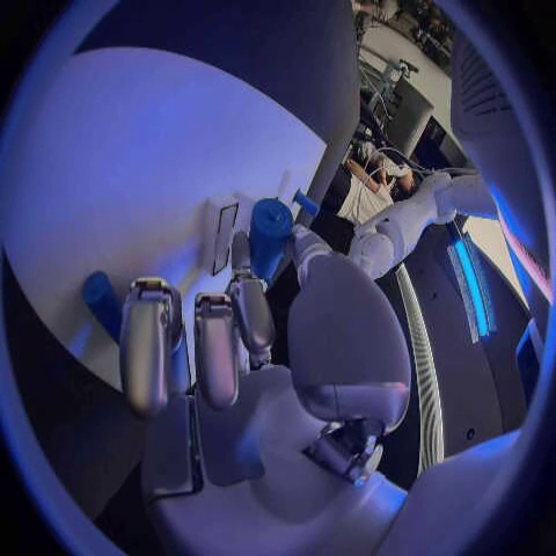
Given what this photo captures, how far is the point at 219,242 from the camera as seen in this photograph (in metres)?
0.117

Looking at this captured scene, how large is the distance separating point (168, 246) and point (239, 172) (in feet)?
0.227

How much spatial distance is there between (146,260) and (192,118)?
0.225ft

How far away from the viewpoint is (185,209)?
86 millimetres

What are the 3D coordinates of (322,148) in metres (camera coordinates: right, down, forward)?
(0.094, -0.201, 0.258)

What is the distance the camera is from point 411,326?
1.700 m

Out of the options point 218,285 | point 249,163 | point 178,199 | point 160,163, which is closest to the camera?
point 160,163

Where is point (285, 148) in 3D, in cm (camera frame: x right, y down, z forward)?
(1.2, -11.2, 14.9)

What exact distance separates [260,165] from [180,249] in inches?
3.58

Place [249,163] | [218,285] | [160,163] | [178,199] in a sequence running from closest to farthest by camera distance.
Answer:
[160,163]
[178,199]
[249,163]
[218,285]

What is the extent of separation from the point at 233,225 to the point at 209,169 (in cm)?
4.3

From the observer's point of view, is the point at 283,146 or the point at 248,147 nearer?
the point at 248,147

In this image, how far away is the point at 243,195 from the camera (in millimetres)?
133

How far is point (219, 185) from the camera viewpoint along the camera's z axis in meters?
0.102

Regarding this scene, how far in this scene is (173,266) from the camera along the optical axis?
0.099 meters

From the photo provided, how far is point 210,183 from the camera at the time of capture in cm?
9.3

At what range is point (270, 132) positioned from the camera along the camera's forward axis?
0.375 ft

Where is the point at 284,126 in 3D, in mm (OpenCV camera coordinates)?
(9, -117, 125)

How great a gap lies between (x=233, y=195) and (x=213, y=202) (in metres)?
0.024

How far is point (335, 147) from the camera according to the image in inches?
13.42

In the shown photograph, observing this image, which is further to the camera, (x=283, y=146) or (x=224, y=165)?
(x=283, y=146)

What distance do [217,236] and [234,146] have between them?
0.179 feet

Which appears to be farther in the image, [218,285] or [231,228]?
[218,285]
